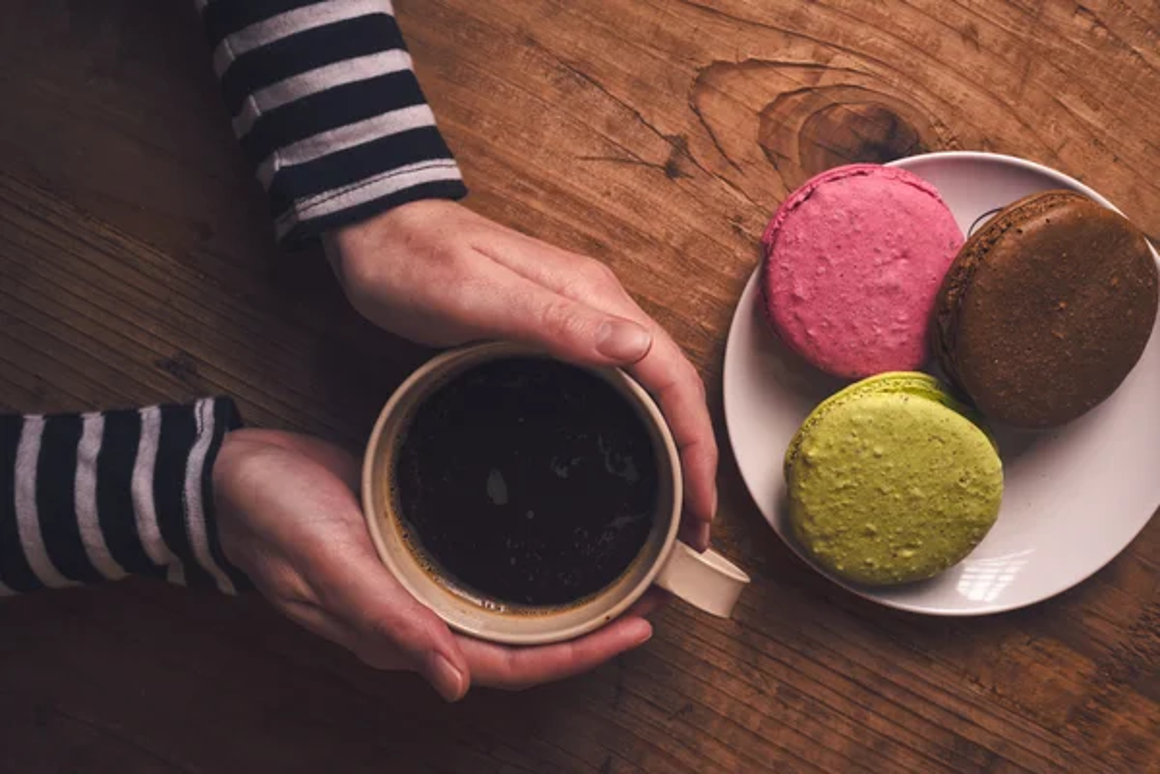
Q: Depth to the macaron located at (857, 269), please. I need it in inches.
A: 14.7 inches
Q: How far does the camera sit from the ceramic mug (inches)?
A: 13.5 inches
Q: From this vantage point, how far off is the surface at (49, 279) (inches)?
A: 15.5 inches
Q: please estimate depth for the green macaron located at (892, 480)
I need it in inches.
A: 14.7 inches
